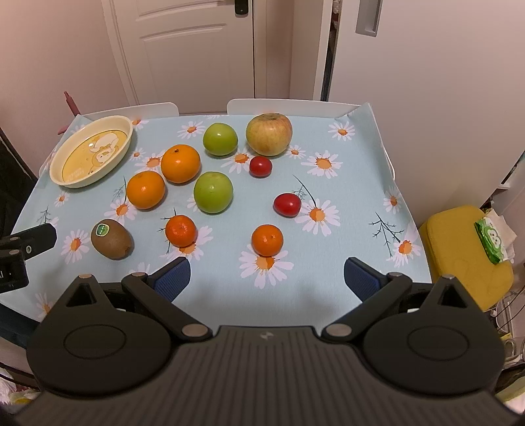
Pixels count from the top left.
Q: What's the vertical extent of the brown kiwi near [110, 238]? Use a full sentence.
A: The brown kiwi near [110, 238] rises 3.8 cm from the tabletop.
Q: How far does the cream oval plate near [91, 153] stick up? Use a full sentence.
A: The cream oval plate near [91, 153] rises 3.5 cm from the tabletop.
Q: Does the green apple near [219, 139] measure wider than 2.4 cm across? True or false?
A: true
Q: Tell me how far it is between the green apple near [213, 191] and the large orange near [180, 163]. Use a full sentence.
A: Between the green apple near [213, 191] and the large orange near [180, 163], the distance is 7.7 cm.
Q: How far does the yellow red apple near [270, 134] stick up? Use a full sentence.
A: As it sits, the yellow red apple near [270, 134] is 6.2 cm tall.
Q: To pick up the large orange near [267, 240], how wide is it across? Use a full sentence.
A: A gripper closing on the large orange near [267, 240] needs an opening of about 3.7 cm.
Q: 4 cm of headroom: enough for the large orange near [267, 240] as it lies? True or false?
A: true
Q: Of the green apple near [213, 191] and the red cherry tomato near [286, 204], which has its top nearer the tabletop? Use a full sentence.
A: Of the green apple near [213, 191] and the red cherry tomato near [286, 204], the red cherry tomato is less tall.
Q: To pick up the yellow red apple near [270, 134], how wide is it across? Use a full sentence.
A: Measured across, the yellow red apple near [270, 134] comes to 7.1 cm.
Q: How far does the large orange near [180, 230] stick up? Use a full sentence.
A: The large orange near [180, 230] rises 3.1 cm from the tabletop.
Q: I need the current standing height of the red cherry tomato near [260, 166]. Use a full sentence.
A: In this pose, the height of the red cherry tomato near [260, 166] is 2.4 cm.
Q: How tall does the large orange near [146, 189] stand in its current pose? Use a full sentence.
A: The large orange near [146, 189] rises 4.3 cm from the tabletop.
